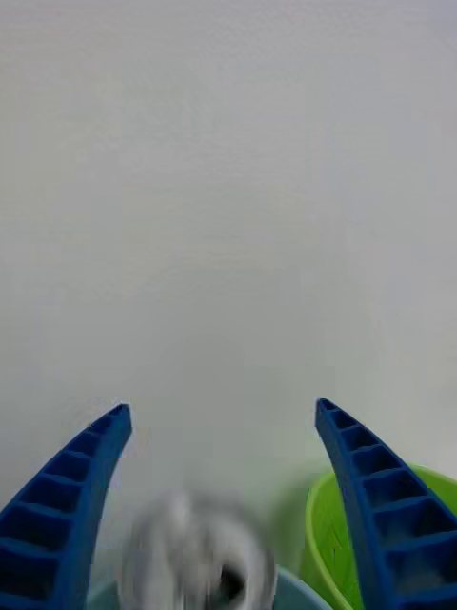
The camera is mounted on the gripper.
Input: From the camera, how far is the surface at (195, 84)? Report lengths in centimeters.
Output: roughly 18.2 cm
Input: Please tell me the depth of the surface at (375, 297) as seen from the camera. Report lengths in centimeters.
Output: roughly 28.8 cm
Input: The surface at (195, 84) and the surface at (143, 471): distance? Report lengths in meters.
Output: roughly 0.210 m
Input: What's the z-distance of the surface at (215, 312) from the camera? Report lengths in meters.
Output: roughly 0.211 m
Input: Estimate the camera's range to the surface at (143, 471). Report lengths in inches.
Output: roughly 8.5 in
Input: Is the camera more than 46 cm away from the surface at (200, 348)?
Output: no
